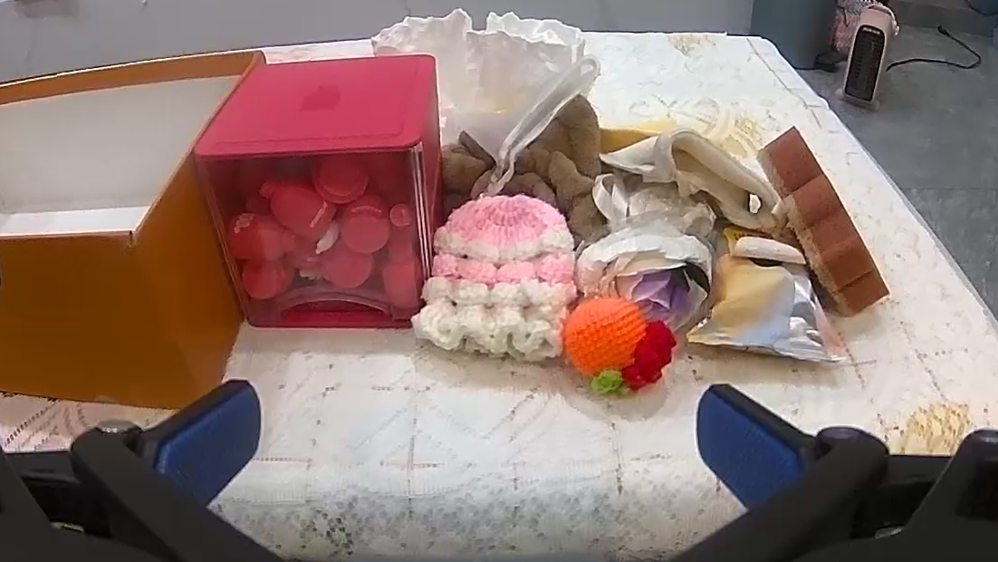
Is the orange box at (71, 174) or the orange crochet ball at (599, 334) the nearer one?
Answer: the orange crochet ball
How far away from the viewer does the red cube container at (318, 161) sit? Measure in mm. No need to be exact. Spell it out.
Answer: three hundred fourteen millimetres
Quick one: depth of the brown plush at (554, 169)? Measure in mm. No need to be exact. Spell it out.
Answer: three hundred seventy-three millimetres
how far is the brown plush at (554, 169) from the orange box at (71, 174) in real life
Measure in mm. No need to be exact. Spell it out.
Answer: three hundred sixty-nine millimetres
To pick up the orange crochet ball at (599, 334), how wide is it across? Measure in mm. No need to be exact. Spell it out.
Answer: thirty-seven millimetres
